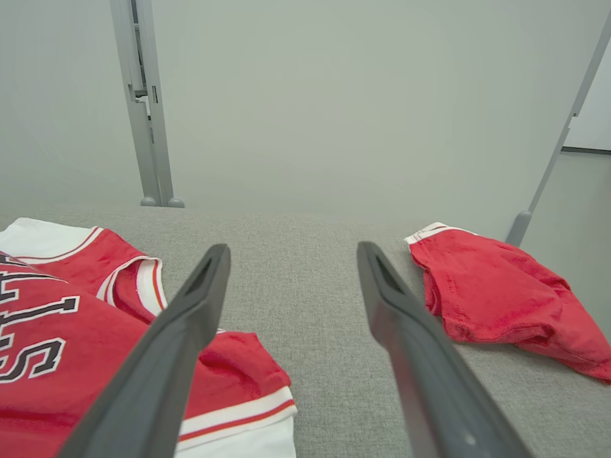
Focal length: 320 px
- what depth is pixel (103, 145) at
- Around 28.0 inches
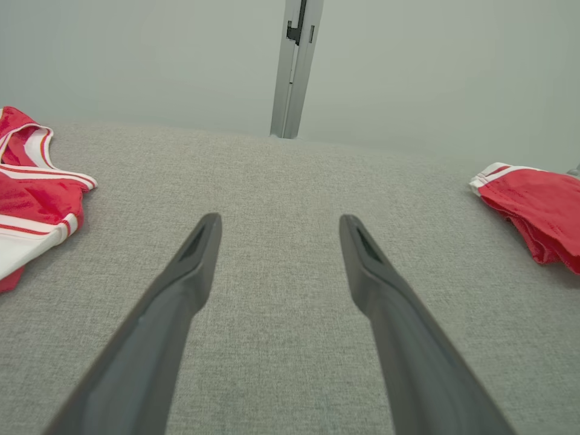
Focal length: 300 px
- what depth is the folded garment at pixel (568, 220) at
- Around 11.1 inches
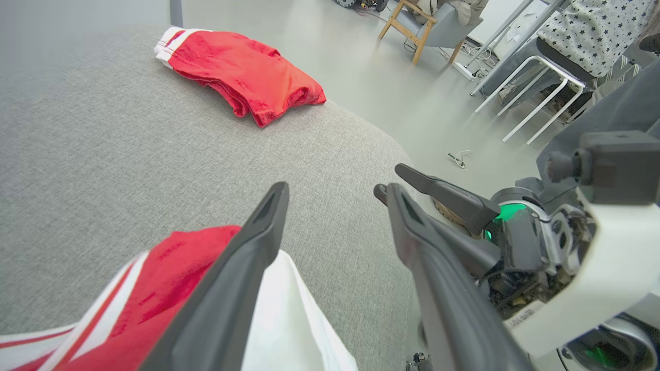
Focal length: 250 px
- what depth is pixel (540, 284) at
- Around 4.9 inches
